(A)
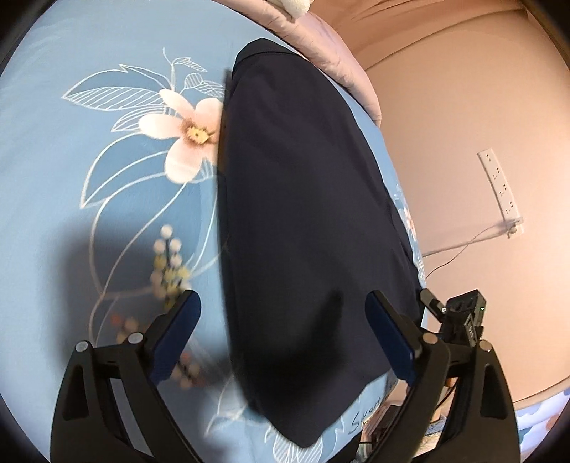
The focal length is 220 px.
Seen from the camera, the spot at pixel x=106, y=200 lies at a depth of 8cm.
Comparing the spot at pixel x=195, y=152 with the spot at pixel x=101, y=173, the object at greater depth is the spot at pixel x=195, y=152.
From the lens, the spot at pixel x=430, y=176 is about 81cm away.
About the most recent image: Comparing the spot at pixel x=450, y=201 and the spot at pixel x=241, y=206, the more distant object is the spot at pixel x=450, y=201.
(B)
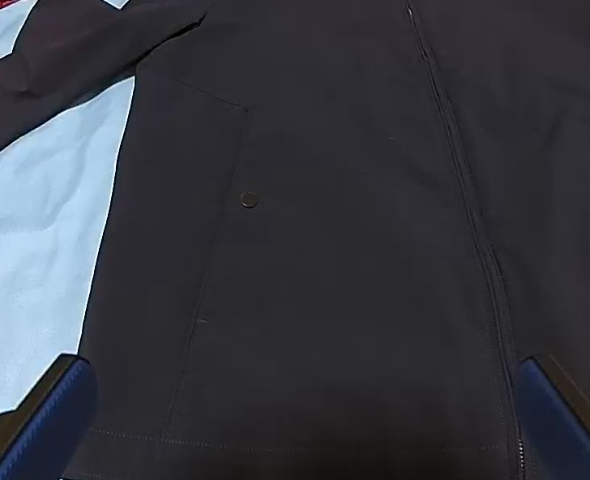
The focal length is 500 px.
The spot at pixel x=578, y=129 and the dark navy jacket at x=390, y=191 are 15cm apart.
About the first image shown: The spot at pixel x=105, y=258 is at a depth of 8cm.
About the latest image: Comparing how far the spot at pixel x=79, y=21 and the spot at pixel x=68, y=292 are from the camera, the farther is the spot at pixel x=79, y=21.
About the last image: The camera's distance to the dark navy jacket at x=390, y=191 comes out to 30cm.
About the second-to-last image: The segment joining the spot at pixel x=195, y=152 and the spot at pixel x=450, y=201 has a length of 99cm.
